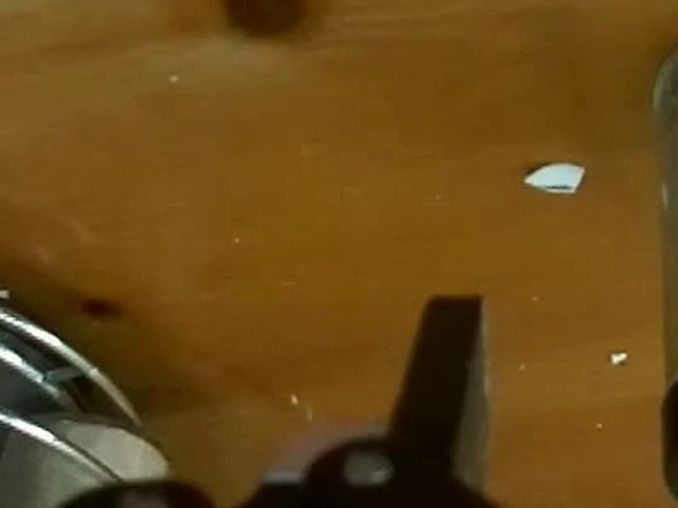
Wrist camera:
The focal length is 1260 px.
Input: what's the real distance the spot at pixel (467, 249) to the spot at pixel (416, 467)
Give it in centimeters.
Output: 19.2
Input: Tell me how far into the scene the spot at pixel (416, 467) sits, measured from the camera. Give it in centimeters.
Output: 11.8
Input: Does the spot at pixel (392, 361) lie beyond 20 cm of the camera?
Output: Yes.
